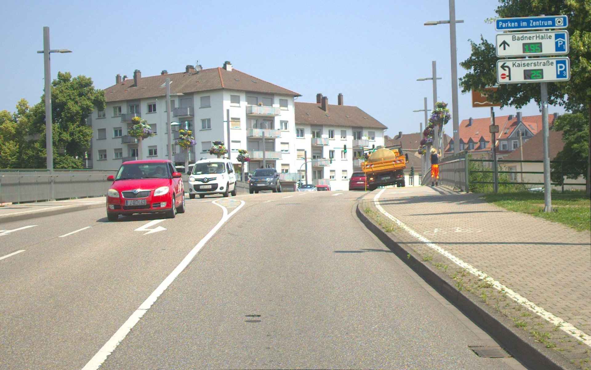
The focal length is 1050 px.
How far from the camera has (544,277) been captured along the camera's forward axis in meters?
12.1

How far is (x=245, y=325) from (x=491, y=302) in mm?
2429

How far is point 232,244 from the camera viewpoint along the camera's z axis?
60.3 feet

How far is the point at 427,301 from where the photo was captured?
11.7m

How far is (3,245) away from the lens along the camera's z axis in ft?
64.6

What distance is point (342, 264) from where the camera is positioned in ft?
50.6

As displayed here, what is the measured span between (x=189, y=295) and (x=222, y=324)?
6.92ft

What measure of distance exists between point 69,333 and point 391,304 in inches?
145

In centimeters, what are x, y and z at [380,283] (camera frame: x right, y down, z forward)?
(109, 126, 1319)

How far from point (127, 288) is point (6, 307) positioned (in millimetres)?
1832

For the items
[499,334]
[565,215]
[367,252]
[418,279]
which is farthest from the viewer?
[565,215]

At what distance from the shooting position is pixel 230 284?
42.9 feet

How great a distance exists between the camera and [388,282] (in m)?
13.3

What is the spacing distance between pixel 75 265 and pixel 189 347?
7.10m

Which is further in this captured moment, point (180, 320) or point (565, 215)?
point (565, 215)

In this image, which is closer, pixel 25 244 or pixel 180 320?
pixel 180 320

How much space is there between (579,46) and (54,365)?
19629 millimetres

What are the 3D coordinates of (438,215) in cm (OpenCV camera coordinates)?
(319, 73, 2321)

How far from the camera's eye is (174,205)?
25968mm

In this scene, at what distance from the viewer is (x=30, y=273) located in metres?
14.6

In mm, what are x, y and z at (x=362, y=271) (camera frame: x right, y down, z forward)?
(941, 1217, 14314)

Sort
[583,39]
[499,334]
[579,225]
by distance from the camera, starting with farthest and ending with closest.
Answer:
[583,39]
[579,225]
[499,334]

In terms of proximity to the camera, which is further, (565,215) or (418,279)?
(565,215)
